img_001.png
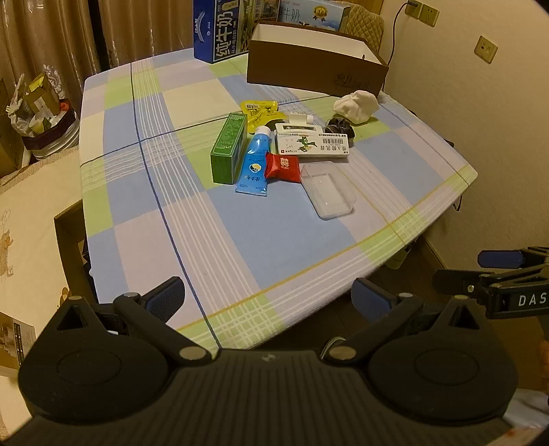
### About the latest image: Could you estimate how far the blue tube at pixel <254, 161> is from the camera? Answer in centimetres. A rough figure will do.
It's 40cm away.

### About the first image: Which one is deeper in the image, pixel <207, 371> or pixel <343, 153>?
That's pixel <343, 153>.

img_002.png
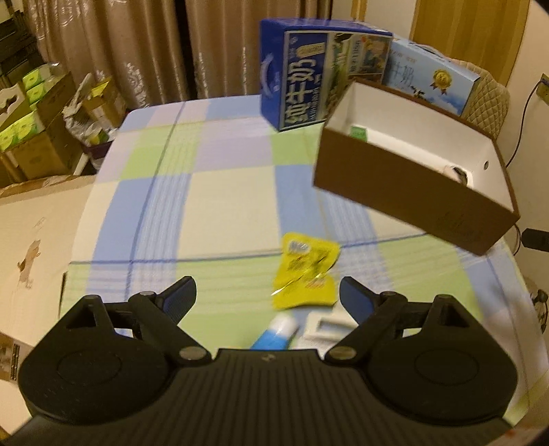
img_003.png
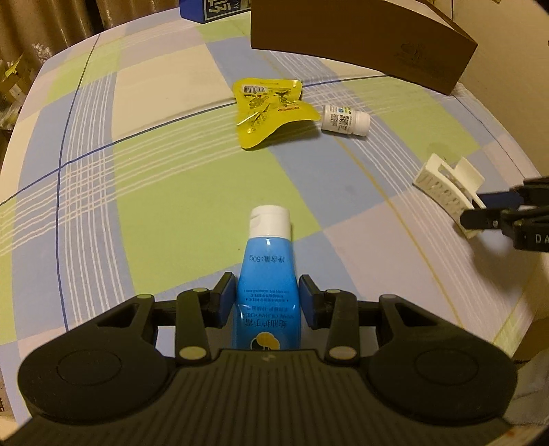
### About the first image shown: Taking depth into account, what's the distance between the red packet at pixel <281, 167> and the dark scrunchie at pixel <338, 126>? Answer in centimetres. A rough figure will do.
approx 17cm

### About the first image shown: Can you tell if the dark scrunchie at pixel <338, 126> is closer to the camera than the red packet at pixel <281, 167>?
no

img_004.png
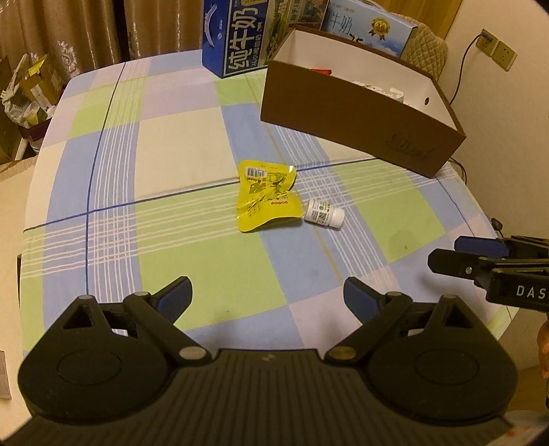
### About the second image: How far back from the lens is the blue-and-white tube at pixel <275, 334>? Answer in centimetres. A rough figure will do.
Around 25cm.

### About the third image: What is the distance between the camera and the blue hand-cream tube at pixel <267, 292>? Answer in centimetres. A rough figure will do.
14cm from the camera.

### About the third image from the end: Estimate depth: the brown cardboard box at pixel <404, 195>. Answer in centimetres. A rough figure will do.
Maybe 34cm.

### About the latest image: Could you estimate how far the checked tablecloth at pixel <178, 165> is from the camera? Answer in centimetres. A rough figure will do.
The depth is 34cm.

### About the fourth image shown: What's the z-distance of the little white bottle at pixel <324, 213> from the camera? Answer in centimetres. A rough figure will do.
Looks like 31cm.

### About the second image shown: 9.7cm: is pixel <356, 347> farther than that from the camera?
no

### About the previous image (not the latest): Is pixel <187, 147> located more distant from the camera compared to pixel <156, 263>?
yes

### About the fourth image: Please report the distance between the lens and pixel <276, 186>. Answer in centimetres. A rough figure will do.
I'd say 32cm.

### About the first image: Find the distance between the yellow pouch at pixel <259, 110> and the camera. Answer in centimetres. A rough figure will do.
I'd say 49cm.

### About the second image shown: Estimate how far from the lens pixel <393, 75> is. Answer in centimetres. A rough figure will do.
Roughly 50cm.

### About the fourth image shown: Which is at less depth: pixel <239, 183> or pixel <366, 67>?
Pixel <239, 183> is the nearer one.

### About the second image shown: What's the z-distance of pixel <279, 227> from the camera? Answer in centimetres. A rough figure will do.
The camera is 37cm from pixel <279, 227>.

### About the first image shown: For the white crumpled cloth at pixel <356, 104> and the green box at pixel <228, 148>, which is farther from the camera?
The white crumpled cloth is deeper.

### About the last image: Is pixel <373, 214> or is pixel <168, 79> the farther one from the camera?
It would be pixel <168, 79>.

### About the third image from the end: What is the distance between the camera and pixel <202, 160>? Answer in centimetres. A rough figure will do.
Roughly 46cm.

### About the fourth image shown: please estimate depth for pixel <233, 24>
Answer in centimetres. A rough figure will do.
I'd say 38cm.

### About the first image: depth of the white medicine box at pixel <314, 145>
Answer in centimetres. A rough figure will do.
41cm or so.

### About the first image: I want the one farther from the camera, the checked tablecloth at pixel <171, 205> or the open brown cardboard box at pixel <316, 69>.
The open brown cardboard box, I'd say.

